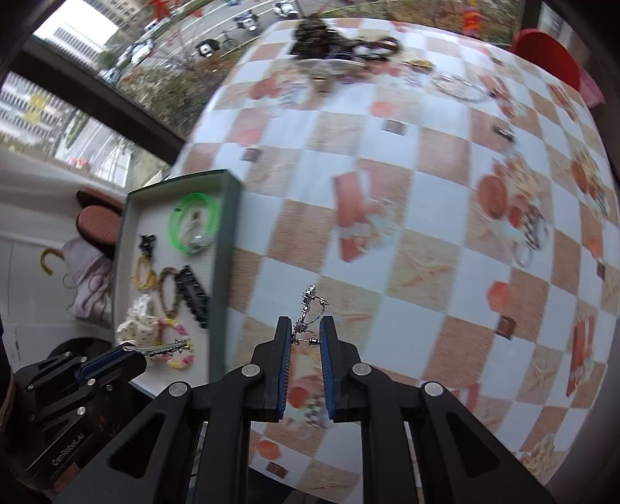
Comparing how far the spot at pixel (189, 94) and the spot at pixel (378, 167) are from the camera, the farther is the spot at pixel (189, 94).
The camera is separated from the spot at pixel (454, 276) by 0.194 m.
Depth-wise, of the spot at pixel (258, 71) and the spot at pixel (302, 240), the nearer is the spot at pixel (302, 240).
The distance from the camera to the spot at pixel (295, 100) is 0.274 m.
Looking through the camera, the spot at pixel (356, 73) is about 0.255 m away.
